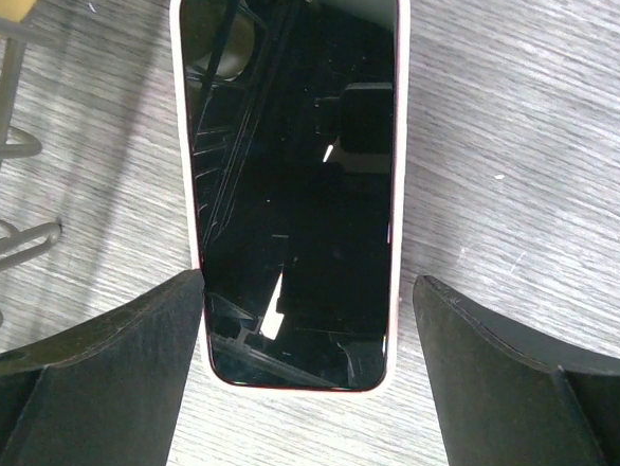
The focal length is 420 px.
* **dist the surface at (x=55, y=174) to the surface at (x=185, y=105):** 63 millimetres
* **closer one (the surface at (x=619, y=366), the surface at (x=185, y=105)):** the surface at (x=619, y=366)
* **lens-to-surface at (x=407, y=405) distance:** 172 millimetres
